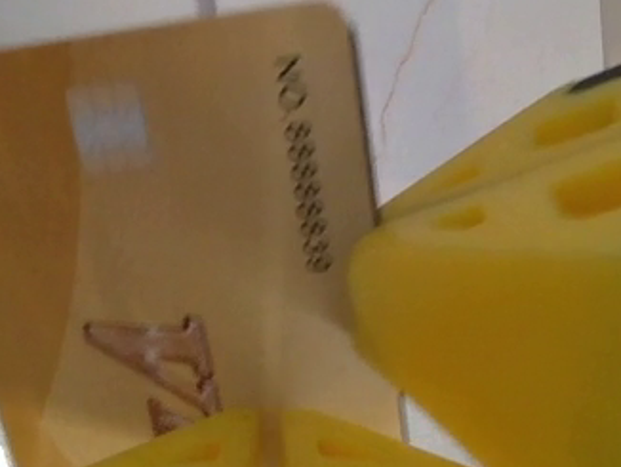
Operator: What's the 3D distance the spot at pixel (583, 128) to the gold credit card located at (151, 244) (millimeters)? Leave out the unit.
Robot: 55
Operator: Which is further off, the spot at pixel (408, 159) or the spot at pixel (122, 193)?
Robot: spot at pixel (408, 159)
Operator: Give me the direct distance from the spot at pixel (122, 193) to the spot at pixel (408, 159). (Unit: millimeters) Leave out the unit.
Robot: 189
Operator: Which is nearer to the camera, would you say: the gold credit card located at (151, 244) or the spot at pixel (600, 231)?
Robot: spot at pixel (600, 231)
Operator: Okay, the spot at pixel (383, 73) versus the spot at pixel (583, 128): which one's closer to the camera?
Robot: spot at pixel (583, 128)
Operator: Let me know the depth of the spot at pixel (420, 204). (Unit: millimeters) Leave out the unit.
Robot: 87
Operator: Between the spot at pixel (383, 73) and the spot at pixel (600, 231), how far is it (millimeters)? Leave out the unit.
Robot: 184
